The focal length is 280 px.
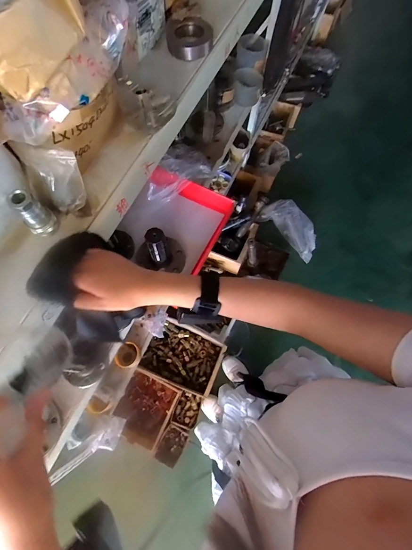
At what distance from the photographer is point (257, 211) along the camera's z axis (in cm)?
137.0

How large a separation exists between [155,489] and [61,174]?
1.181 meters

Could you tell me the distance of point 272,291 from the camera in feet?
1.215

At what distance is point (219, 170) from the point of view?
1260 mm

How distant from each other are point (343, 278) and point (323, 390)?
134.9 cm

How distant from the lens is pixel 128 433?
1.106m

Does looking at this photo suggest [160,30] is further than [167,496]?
No

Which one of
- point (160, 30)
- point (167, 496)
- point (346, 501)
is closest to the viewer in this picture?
point (346, 501)

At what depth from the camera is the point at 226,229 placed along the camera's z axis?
1.321m

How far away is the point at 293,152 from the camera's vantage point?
254.4 cm

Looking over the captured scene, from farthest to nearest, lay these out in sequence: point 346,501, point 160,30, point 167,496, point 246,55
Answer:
point 167,496
point 246,55
point 160,30
point 346,501

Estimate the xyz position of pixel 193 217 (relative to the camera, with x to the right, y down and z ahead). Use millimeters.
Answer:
(-38, -170, 809)

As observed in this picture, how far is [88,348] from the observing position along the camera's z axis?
24.10 inches

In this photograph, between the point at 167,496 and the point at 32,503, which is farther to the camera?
the point at 167,496

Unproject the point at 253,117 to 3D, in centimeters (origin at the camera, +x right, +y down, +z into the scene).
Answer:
(21.0, -69.0, 120.7)

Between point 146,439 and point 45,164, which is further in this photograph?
point 146,439

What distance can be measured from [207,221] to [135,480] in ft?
3.265

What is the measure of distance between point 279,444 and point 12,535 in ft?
0.714

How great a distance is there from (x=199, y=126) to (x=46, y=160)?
65.1 cm

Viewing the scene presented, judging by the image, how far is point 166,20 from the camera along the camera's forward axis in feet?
1.734

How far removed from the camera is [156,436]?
45.02 inches

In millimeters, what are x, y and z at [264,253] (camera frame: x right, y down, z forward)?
(319, -117, 1497)

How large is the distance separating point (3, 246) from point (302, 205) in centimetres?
253.1
